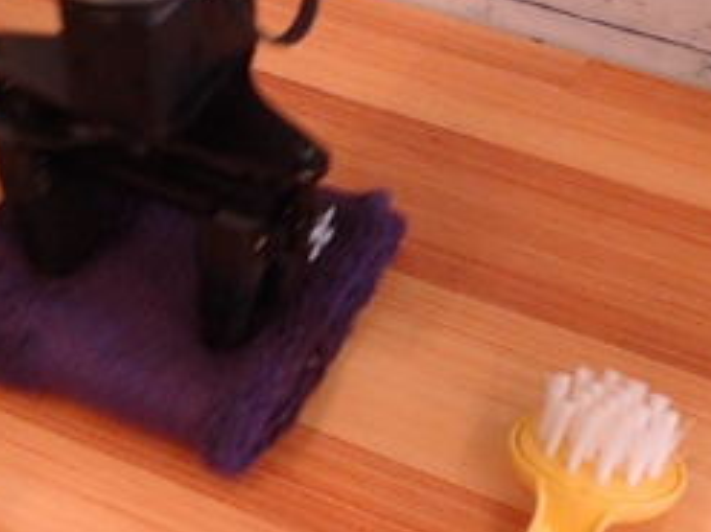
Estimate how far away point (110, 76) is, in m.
0.417
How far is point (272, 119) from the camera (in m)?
0.424
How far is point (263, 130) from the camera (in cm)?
42.1
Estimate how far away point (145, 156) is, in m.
0.444
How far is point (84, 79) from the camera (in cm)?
42.3
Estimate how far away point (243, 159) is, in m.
0.416
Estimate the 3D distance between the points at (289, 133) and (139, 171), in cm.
4.5
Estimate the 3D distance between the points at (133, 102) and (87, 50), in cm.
1.6
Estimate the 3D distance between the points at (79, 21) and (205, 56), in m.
0.034
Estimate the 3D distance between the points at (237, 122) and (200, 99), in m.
0.013
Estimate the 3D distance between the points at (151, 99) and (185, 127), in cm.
1.4
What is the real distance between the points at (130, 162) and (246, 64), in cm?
3.8
